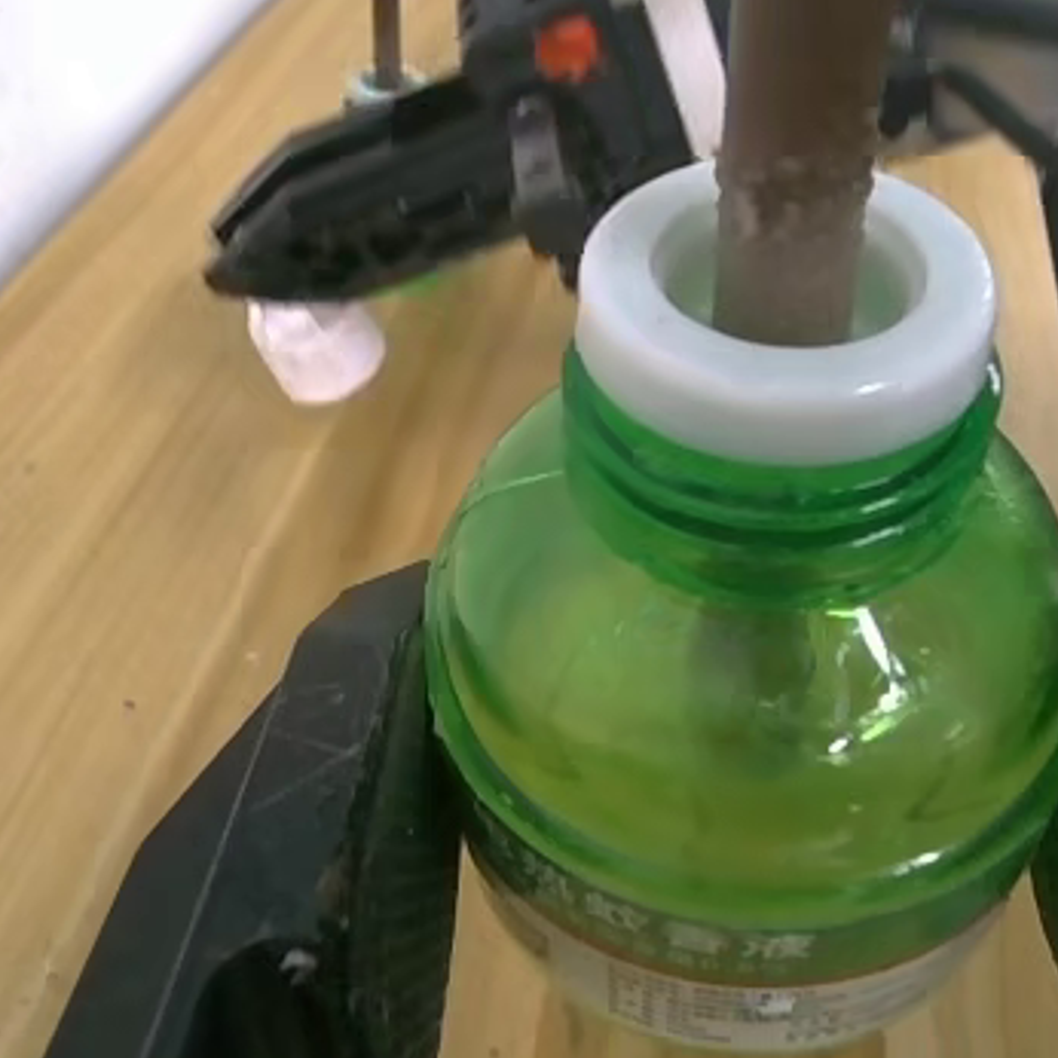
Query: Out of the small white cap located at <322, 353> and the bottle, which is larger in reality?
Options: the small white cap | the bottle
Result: the bottle
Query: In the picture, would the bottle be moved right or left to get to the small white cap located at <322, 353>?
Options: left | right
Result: left
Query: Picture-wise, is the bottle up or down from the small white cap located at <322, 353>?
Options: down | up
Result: down
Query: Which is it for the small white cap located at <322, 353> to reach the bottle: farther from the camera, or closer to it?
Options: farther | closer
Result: closer
